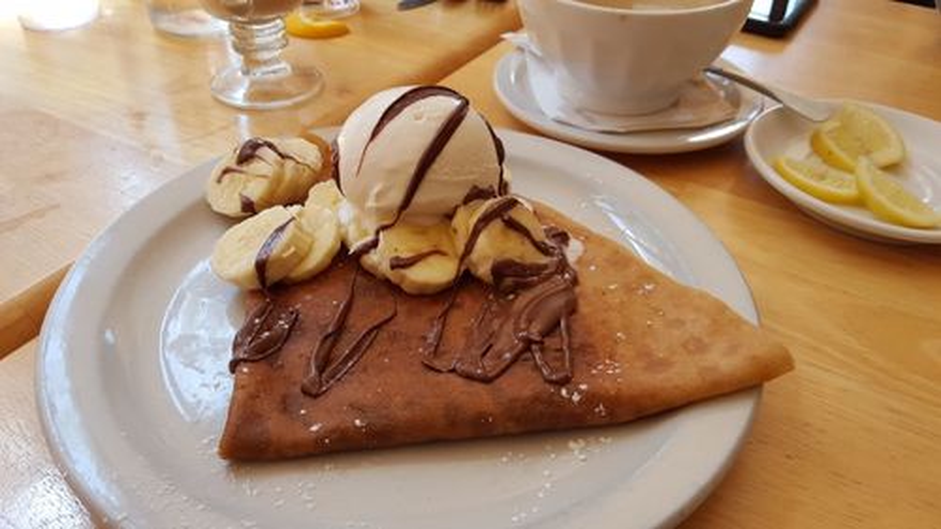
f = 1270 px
Prompt: need width of the scoop of vanilla ice cream
A rough figure will do.
Response: 0.06m

Prompt: How long is the crepe seen at [422, 405] in reality? A rough figure will do.
Response: 0.20m

Prompt: What's the biggest dimension of the small white plate seen at [620, 142]? A rough figure will do.
Response: 0.12m

Prompt: How far off is the crepe seen at [422, 405] from whoever took this picture? A rough figure will do.
Response: 0.46m

